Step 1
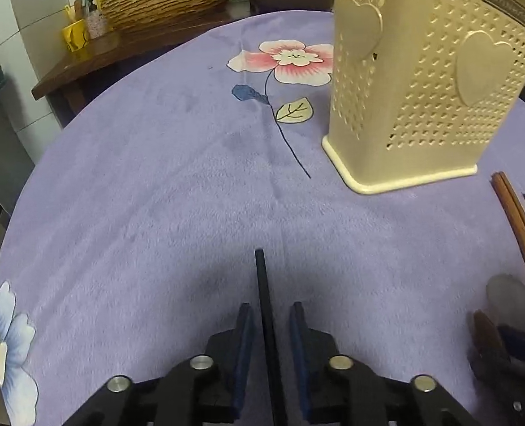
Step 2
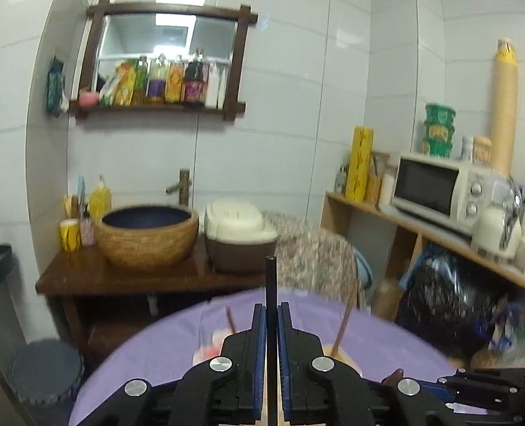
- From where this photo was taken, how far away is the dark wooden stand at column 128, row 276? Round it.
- 0.77 metres
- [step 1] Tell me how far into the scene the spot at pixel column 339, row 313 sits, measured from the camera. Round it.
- 0.12 metres
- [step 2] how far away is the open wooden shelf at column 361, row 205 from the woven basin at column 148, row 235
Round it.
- 0.90 metres
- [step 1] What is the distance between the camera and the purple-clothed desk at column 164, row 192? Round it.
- 0.18 metres
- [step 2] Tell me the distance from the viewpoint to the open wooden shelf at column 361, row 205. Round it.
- 1.20 metres
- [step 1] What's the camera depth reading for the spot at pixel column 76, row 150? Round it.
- 0.22 metres
